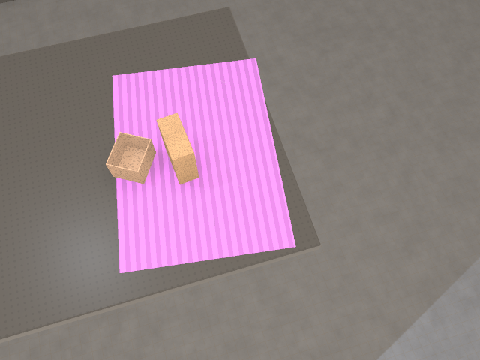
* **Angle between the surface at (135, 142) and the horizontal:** 90 deg
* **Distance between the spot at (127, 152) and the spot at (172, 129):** 13.3 centimeters
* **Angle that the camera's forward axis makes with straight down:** 24 deg
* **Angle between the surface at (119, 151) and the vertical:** 1 deg
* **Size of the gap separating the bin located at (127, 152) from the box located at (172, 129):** 1.8 centimeters
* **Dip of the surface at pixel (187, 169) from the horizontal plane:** 90 deg
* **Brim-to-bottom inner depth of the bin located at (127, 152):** 4.7 centimeters
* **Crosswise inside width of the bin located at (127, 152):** 5.4 centimeters
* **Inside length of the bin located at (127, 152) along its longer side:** 6.1 centimeters
